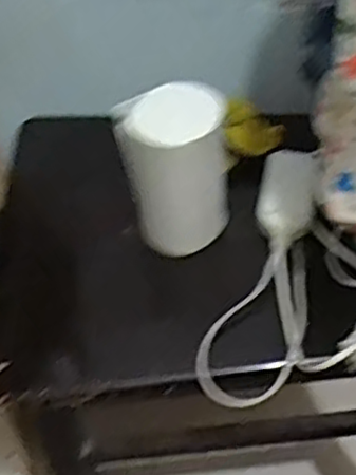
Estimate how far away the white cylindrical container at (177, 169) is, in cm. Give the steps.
Opposite edges: (171, 81), (171, 257)
Physical size ~ 17.7 cm
Size in the image = 257 - 81 = 176 px
Focal length ~ 750 px
Distance from the camera = focal length * physical size / size in the image = 750 * 17.7 / 176 = 75.4 cm
